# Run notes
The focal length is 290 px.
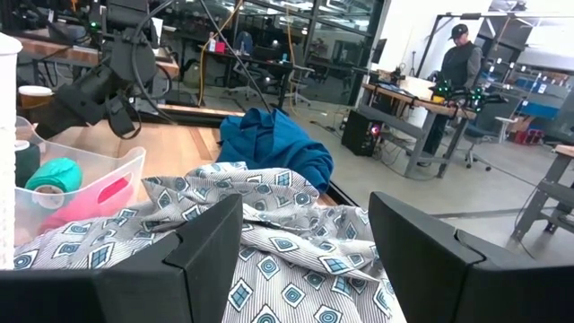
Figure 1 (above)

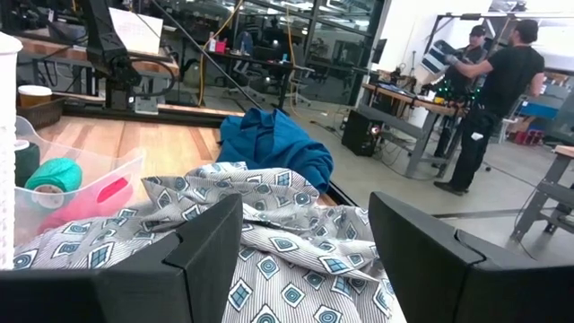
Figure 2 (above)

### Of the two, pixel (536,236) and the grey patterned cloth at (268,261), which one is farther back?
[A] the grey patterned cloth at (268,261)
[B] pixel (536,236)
B

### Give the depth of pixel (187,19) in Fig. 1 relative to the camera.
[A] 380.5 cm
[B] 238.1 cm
A

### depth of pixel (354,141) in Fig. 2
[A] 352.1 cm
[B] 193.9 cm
A

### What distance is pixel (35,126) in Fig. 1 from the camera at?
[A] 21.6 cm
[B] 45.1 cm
B

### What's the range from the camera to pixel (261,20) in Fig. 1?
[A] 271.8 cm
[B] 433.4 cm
B

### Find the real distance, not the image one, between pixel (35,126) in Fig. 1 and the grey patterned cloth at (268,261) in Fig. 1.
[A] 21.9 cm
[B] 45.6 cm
B

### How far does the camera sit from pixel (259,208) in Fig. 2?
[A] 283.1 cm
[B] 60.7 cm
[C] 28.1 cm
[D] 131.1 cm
C

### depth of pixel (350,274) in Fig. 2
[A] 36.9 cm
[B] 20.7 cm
B

